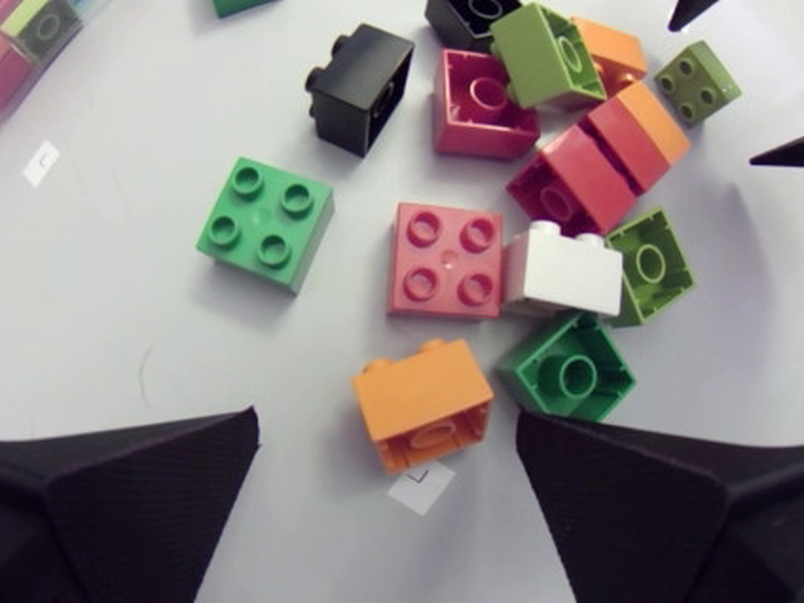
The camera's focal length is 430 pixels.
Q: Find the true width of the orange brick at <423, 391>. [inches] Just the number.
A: 1.2
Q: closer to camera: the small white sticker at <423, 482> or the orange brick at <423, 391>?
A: orange brick
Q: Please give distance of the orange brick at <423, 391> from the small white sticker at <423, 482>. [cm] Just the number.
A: 4.7
